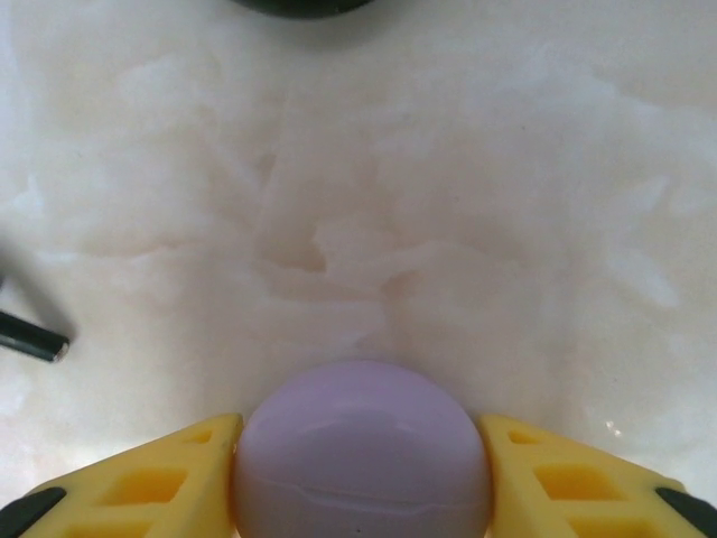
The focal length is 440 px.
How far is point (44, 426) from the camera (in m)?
0.100
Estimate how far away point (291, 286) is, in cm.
9.0
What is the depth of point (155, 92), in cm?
8.2
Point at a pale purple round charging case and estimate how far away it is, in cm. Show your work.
Position in the image: (360, 448)
Opposite edges: (239, 449), (483, 449)
Size in pixels = 483 − 239 = 244 px
Real size ≈ 4.4 cm
Depth = focal length × real size / size in pixels = 440 × 4.4 / 244 = 7.9 cm
